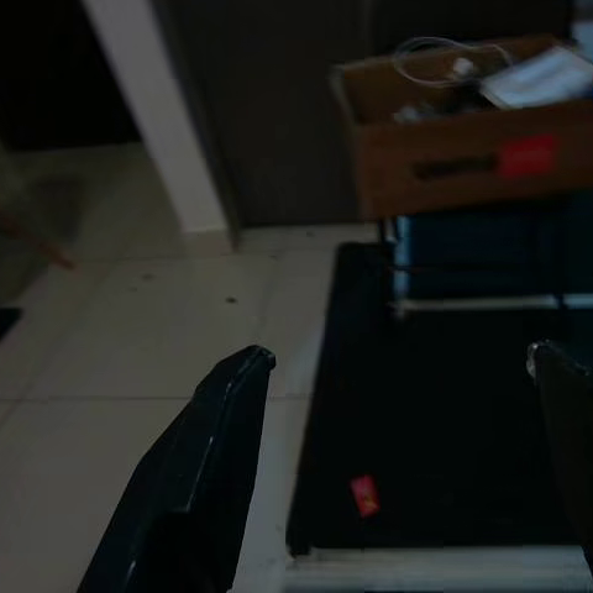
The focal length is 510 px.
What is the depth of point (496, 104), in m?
0.849
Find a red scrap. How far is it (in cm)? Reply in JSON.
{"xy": [366, 493], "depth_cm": 92.1}
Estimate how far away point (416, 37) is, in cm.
105.3
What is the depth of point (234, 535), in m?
0.081
